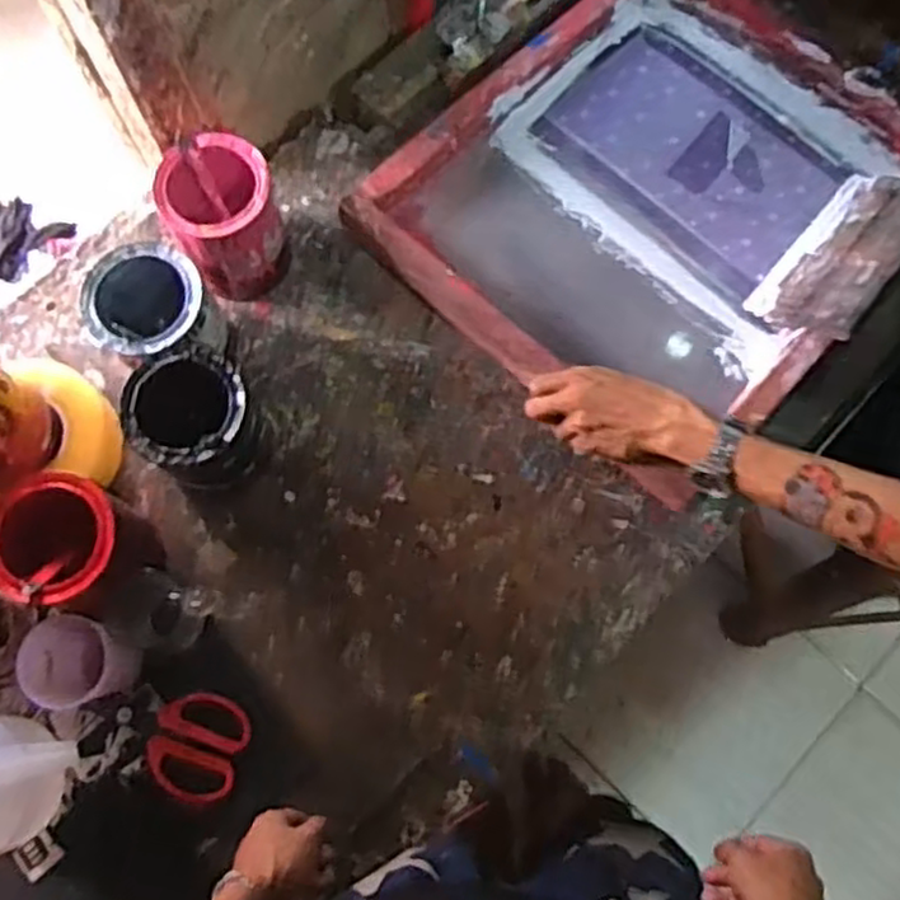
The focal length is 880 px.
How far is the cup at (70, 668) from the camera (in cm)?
78.5
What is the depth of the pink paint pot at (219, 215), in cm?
89.4
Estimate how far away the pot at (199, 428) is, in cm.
83.9
